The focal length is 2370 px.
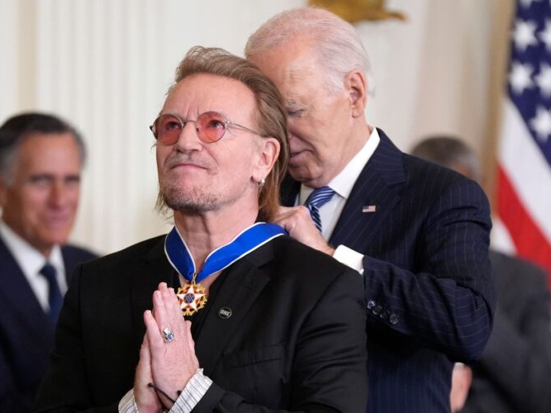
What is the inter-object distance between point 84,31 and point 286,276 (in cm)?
643

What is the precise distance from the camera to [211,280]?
5.47m

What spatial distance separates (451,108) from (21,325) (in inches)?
243

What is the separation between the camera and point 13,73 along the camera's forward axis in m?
11.2

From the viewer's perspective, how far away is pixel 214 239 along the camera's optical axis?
5504mm

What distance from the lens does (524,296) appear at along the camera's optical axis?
10.7m

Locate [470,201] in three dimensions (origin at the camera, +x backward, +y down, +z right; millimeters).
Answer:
(-6020, -12, 496)

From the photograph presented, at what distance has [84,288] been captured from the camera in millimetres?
5624

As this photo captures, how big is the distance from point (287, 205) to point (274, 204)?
2.89 feet

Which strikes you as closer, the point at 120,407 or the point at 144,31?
the point at 120,407

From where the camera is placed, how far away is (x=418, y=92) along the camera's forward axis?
14.4m

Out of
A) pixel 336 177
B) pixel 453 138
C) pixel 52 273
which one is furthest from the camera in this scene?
pixel 453 138

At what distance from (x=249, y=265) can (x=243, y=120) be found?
1.12 feet

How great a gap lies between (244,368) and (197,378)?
0.21 metres

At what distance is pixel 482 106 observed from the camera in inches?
585

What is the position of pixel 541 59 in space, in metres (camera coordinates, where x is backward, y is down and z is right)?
(-14.31, -0.89, 1.61)

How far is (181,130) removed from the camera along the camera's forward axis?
5.39 m

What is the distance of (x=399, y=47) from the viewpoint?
46.8 feet

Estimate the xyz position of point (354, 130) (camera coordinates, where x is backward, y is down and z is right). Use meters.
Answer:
(-6.41, -0.20, 0.21)

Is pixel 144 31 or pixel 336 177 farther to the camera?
pixel 144 31

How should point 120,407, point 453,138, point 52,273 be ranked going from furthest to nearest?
point 453,138, point 52,273, point 120,407

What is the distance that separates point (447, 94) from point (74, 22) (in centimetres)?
360

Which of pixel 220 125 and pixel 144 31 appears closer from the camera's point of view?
pixel 220 125
